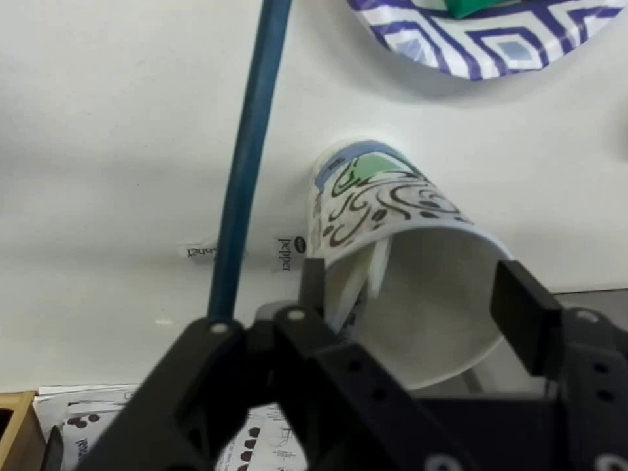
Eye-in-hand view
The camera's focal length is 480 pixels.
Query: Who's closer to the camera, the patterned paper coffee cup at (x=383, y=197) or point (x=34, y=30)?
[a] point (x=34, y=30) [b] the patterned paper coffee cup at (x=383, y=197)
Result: b
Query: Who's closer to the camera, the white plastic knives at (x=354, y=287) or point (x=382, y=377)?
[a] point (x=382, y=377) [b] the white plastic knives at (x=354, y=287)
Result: a
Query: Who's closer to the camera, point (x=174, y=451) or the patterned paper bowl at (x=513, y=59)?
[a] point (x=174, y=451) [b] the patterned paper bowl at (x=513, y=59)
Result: a
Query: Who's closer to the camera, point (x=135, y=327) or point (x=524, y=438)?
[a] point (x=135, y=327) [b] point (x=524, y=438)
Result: b
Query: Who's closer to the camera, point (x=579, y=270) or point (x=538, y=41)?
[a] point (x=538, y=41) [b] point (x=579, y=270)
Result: a
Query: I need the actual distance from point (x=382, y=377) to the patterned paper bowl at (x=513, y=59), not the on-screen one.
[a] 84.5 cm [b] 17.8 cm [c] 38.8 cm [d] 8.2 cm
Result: b
